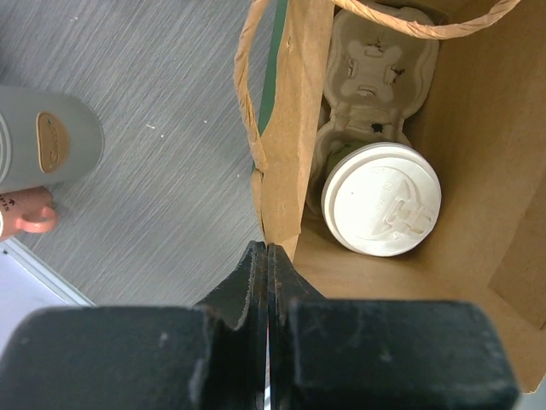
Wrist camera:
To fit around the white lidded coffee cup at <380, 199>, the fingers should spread 8.9 cm.
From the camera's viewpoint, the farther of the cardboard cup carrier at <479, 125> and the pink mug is the pink mug.
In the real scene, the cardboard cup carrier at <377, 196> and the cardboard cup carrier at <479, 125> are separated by 8.2 cm, point to point.
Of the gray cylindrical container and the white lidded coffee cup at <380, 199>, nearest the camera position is the white lidded coffee cup.
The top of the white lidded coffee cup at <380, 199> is 14.1 cm above the tabletop.
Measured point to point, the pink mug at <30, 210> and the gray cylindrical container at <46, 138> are 11.7 cm apart.
